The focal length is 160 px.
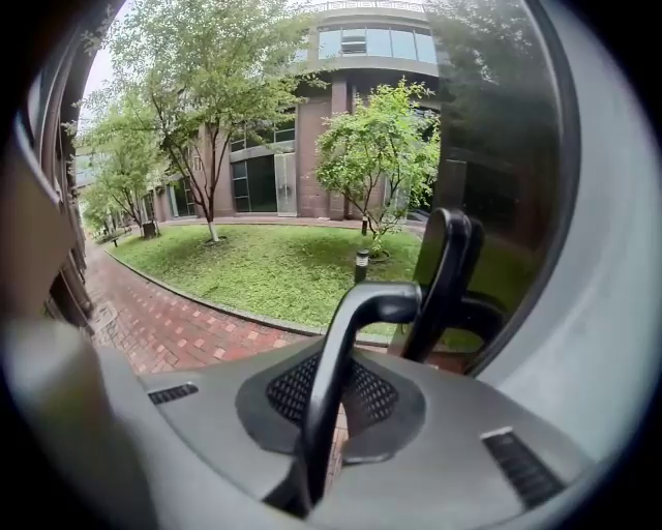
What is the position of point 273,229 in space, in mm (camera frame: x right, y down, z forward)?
(-1743, -981, 4384)

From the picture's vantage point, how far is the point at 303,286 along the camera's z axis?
6.475ft

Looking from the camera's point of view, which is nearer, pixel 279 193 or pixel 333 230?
pixel 333 230

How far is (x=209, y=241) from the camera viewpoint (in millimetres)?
3462

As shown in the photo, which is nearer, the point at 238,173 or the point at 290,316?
the point at 290,316

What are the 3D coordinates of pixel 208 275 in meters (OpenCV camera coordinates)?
(-1.993, 0.218, 2.106)

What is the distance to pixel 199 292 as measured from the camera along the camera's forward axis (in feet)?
5.708

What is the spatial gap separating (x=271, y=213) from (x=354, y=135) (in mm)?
5444

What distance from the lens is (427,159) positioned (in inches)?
59.88

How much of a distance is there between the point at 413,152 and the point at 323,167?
127.5 cm

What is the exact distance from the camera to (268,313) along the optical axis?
153.0 centimetres

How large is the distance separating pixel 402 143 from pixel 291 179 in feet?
16.349

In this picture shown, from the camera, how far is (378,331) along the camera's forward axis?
1.311m

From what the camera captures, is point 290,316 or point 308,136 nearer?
point 290,316

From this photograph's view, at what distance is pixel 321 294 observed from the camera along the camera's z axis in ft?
5.986

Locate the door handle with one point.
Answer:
(356, 321)

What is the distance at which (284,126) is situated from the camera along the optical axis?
460.8 cm

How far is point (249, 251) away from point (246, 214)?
179.61 inches
